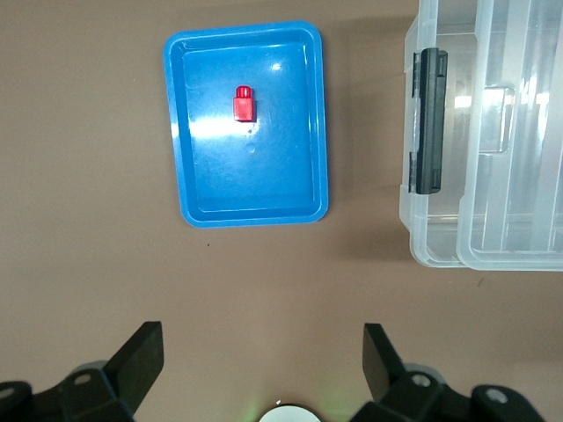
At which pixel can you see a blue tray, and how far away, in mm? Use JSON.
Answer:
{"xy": [254, 176], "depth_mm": 620}

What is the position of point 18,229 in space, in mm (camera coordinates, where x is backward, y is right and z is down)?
(-659, -517, 29)

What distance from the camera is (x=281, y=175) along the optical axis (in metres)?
0.617

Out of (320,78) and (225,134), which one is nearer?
(320,78)

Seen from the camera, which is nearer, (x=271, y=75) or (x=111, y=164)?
(x=271, y=75)

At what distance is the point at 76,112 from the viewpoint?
2.003 feet

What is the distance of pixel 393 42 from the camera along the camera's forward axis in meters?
0.564

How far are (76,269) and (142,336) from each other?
25.41 inches

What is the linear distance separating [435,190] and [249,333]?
1.465 ft

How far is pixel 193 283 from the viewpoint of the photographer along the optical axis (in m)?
0.664

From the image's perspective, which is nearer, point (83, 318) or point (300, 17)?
point (300, 17)

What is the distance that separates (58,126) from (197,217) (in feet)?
0.999

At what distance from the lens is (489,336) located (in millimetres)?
654

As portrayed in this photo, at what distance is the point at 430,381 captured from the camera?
10.3cm

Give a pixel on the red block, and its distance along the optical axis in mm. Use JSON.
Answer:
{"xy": [244, 102], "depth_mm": 563}

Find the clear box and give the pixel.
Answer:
(433, 236)

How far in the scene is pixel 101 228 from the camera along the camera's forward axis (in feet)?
2.135

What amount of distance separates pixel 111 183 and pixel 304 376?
0.536 m

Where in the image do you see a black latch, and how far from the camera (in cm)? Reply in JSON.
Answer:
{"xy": [429, 120], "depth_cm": 42.3}

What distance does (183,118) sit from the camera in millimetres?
595

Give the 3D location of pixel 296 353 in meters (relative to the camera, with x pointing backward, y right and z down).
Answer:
(-0.682, 0.025, 0.279)
